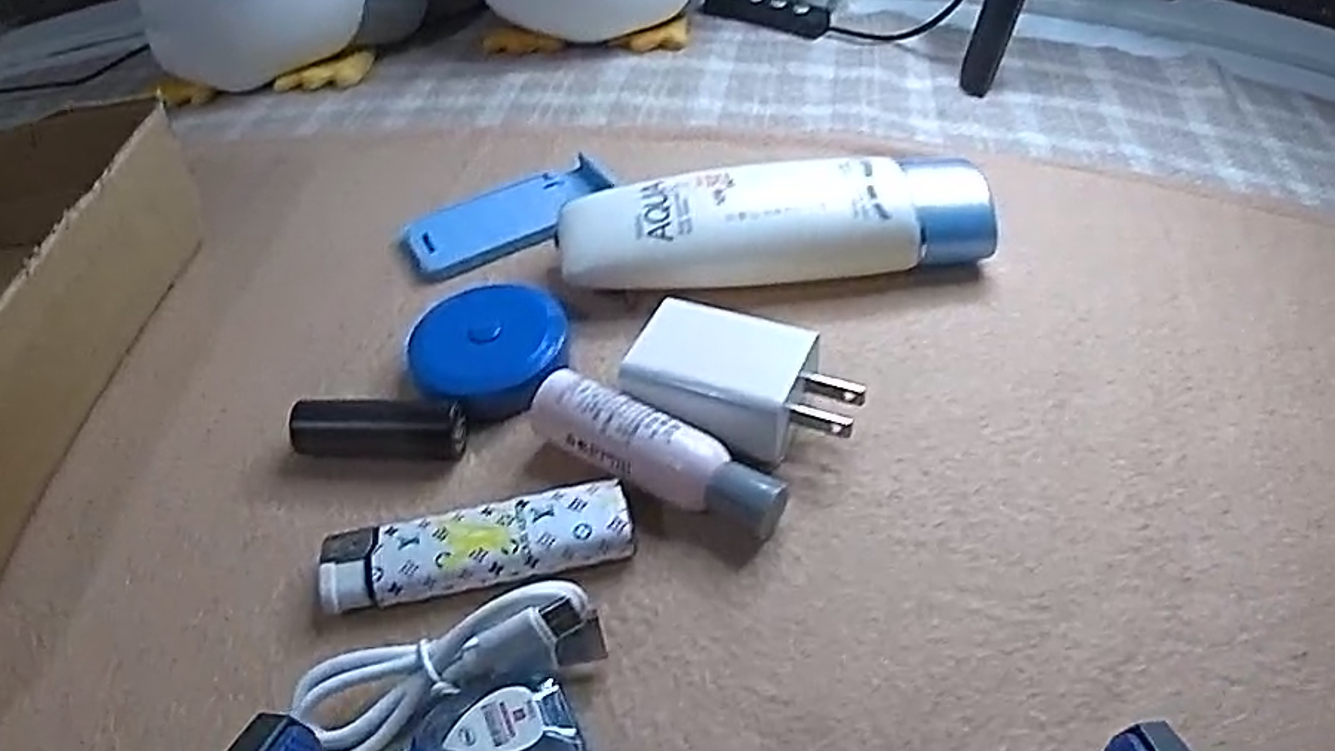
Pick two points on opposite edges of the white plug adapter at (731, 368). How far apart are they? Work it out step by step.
Real size ~ 6.3 cm
Endpoints: (648, 322), (849, 434)
Size in the image = sqrt((849 - 648)**2 + (434 - 322)**2) = 230 px
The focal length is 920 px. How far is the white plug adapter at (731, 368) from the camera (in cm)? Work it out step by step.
Distance from the camera = focal length * real size / size in the image = 920 * 6.3 / 230 = 25.2 cm
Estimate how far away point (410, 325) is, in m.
0.290
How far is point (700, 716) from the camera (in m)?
0.201
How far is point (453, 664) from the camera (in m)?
0.197
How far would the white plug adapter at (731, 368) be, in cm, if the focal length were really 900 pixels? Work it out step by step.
Distance from the camera = focal length * real size / size in the image = 900 * 6.3 / 230 = 24.7 cm
